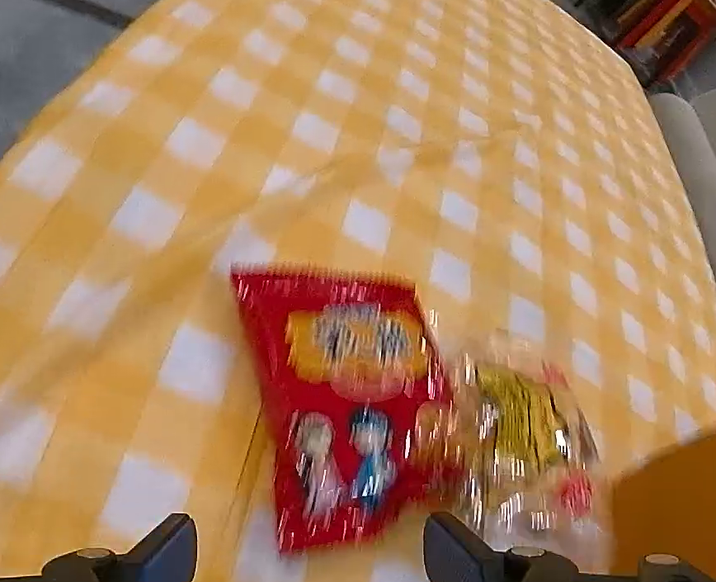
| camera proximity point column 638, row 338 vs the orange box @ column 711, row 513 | The orange box @ column 711, row 513. |
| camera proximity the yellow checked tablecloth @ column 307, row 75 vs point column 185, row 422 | Point column 185, row 422. |
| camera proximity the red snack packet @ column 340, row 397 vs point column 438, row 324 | The red snack packet @ column 340, row 397. |
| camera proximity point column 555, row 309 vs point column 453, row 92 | Point column 555, row 309. |
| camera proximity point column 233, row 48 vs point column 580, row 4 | Point column 233, row 48. |
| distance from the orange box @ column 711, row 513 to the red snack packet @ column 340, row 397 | 191 mm. |
